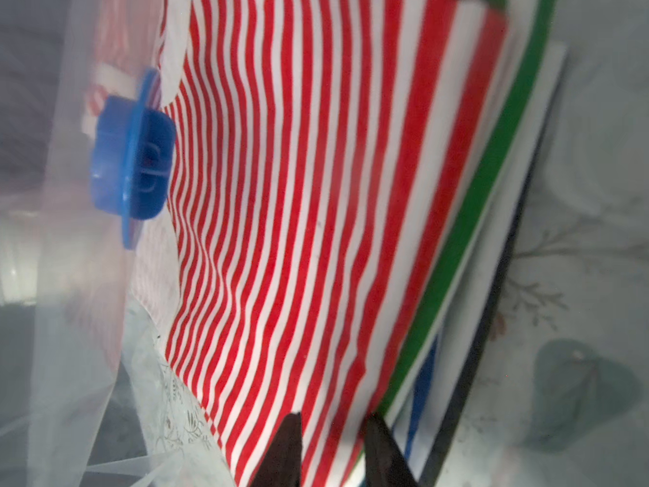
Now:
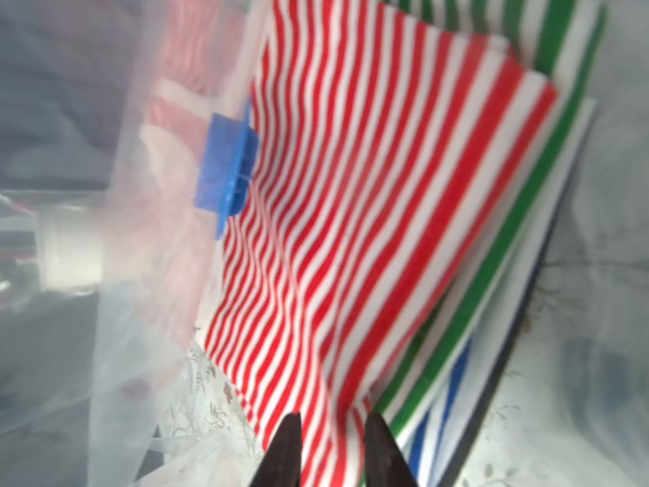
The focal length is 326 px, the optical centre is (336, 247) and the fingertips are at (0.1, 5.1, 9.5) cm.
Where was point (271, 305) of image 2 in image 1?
[227, 309]
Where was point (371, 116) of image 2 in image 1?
[313, 83]
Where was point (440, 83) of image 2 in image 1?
[370, 31]
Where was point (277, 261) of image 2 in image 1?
[233, 261]
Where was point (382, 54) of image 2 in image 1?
[311, 6]
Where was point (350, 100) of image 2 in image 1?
[287, 67]
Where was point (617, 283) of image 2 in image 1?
[605, 275]
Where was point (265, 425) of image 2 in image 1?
[226, 440]
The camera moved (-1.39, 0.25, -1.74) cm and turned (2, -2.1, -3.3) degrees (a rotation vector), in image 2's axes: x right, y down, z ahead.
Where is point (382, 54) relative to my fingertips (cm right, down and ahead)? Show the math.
Match in image 1: (311, 6)
Lens distortion: small
With the camera's turn undone = (311, 6) rotated by (-2, 2.1, 3.3) degrees = (337, 23)
Disparity in x = 337 - 382 = -45 px
Pixels from centre = 337 - 336 = 1 px
Depth = (focal length · move right - pixels from centre · move ahead) / disparity = (326 · (-1.39) - 1 · (-1.74)) / (-45) = (-453.14 - (-1.74)) / (-45) = -451.4 / (-45) = 10.0 cm
Right of the camera ≈ 1.4 cm
Down from the camera ≈ -5.5 cm
Offset = (right, down, depth) - fingertips = (1.4, -5.5, 10.0) - (0.1, 5.1, 9.5) = (1.3, -10.6, 0.5) cm
Would closing now pinch that exact spot? no
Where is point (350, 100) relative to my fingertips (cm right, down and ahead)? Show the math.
Match in image 1: (287, 67)
Lens distortion: small
With the camera's turn undone = (287, 67) rotated by (-2, 2.1, 3.3) degrees = (310, 80)
Disparity in x = 310 - 350 = -40 px
Pixels from centre = 310 - 336 = -26 px
Depth = (focal length · move right - pixels from centre · move ahead) / disparity = (326 · (-1.39) - (-26) · (-1.74)) / (-40) = (-453.14 - 45.24) / (-40) = -498.38 / (-40) = 12.5 cm
Right of the camera ≈ 0.6 cm
Down from the camera ≈ -5.2 cm
Offset = (right, down, depth) - fingertips = (0.6, -5.2, 12.5) - (0.1, 5.1, 9.5) = (0.5, -10.3, 3.0) cm
Would closing now pinch that exact spot? no
